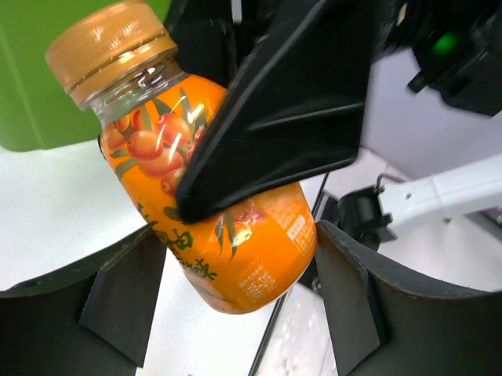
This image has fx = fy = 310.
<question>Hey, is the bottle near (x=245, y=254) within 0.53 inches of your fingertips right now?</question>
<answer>No.</answer>
